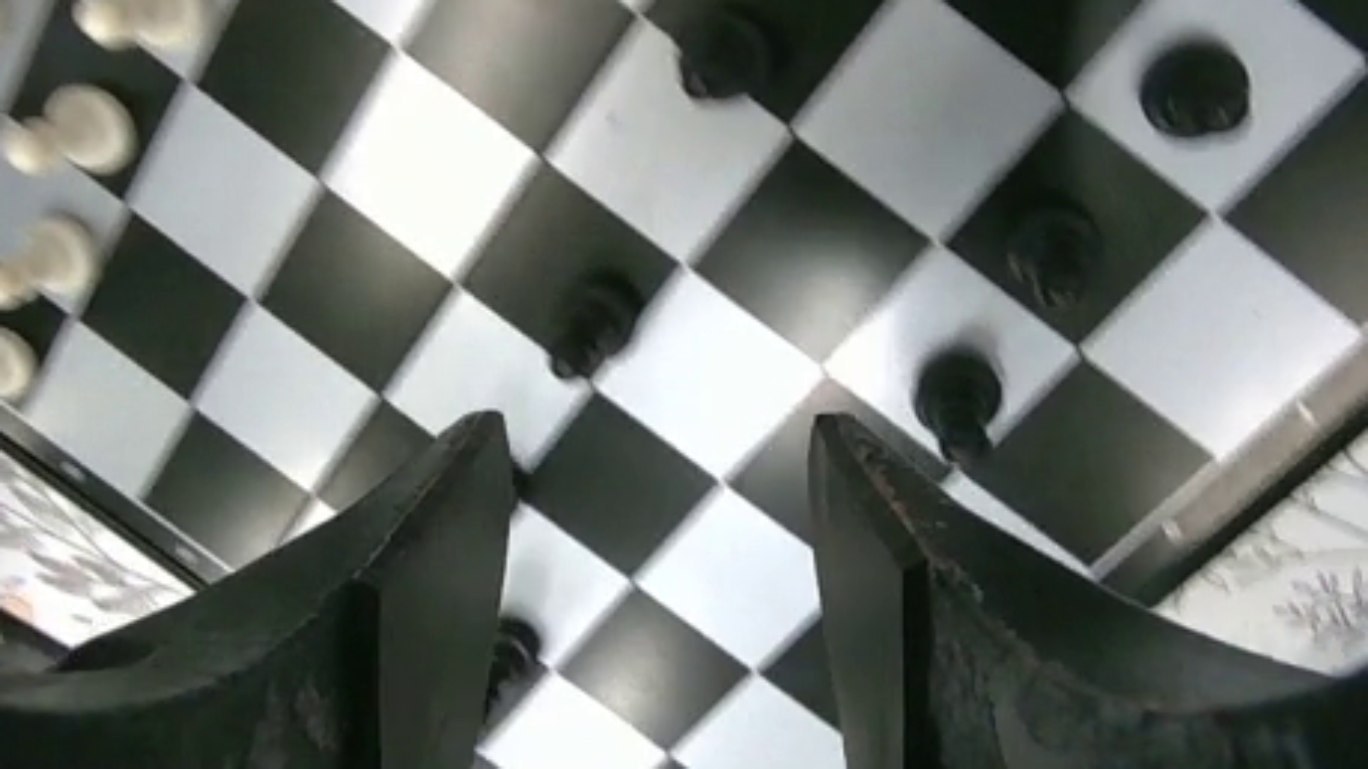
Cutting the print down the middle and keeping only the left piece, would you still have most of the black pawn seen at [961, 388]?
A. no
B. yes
A.

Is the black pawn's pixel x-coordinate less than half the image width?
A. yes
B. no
B.

